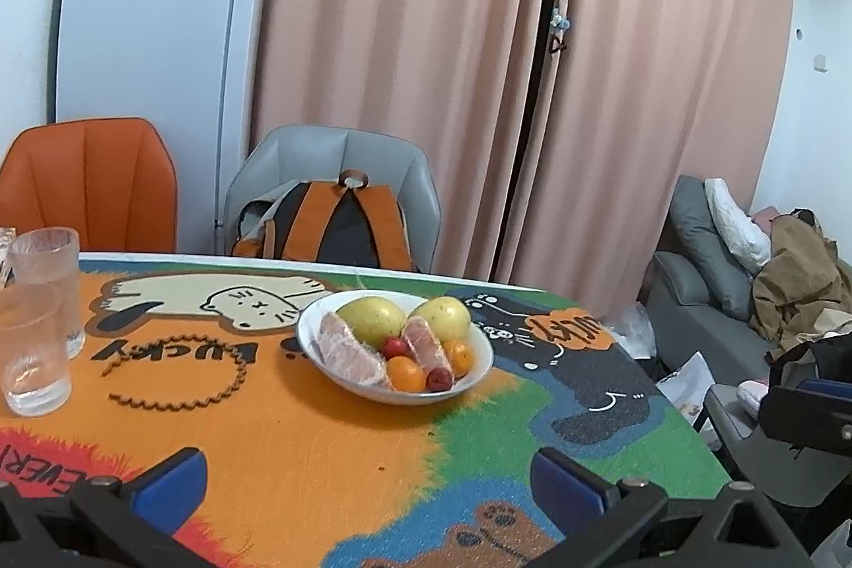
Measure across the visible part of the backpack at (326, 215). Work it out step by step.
True size ≈ 34.1 cm
Endpoints: (243, 208), (404, 222)
Apparent size = √((404 - 243)² + (222 - 208)²) = 162 px
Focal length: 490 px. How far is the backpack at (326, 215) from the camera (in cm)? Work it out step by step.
Distance from the camera = focal length · true size / apparent size = 490 · 34.1 / 162 = 103.1 cm
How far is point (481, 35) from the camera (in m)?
1.503
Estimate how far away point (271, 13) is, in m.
1.376
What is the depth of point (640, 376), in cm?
59.5
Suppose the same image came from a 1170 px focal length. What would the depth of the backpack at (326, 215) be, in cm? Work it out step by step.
Distance from the camera = focal length · true size / apparent size = 1170 · 34.1 / 162 = 246.3 cm
